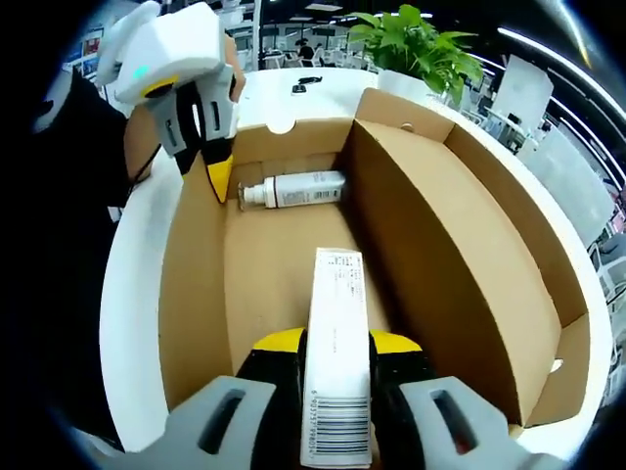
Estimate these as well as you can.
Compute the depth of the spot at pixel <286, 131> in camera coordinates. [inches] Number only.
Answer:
7.1
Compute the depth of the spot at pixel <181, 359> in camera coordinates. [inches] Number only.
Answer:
2.6
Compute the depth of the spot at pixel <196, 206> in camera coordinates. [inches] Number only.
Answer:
5.1
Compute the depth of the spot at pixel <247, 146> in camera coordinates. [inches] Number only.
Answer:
7.1
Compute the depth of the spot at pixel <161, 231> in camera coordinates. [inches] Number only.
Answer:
7.9
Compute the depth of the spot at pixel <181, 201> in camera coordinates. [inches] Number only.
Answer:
4.1
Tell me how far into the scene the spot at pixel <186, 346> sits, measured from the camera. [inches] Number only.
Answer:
3.0
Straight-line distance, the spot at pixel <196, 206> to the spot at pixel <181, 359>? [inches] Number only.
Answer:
4.2
